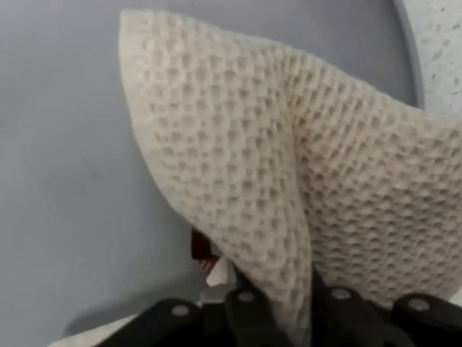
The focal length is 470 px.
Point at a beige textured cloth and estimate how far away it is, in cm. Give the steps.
Position in the image: (313, 172)
Endpoints: (240, 268), (331, 66)
Size in the image = sqrt((331 - 240)^2 + (268 - 66)^2) = 222 px
Real size ≈ 6.6 cm
Depth = focal length * real size / size in the image = 470 * 6.6 / 222 = 14.0 cm
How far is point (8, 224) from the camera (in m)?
0.20
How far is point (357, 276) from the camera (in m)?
0.16
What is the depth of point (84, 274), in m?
0.21
